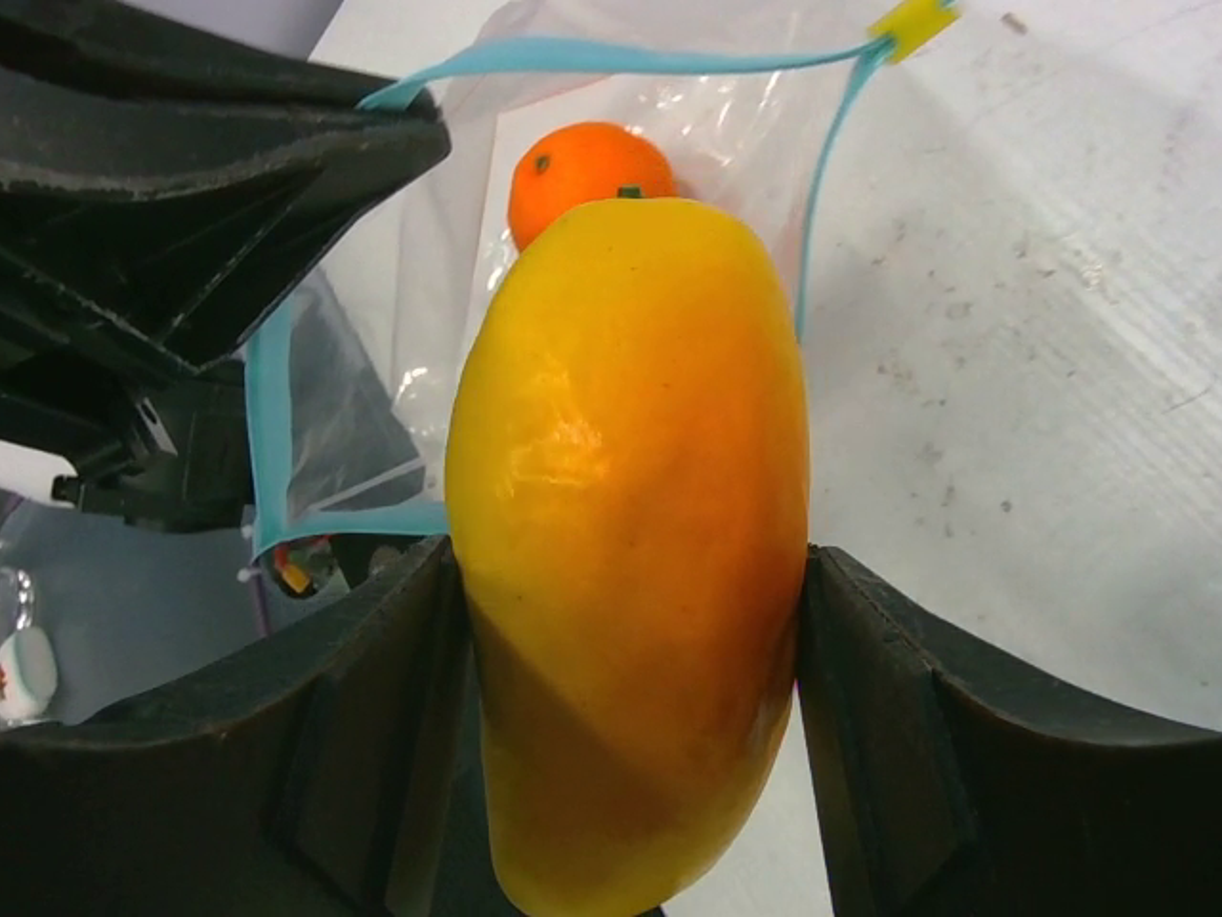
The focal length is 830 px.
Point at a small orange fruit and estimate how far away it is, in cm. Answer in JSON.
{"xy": [589, 176], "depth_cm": 33.9}
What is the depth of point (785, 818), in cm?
33.4
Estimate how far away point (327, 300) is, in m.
0.527
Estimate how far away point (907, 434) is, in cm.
32.3
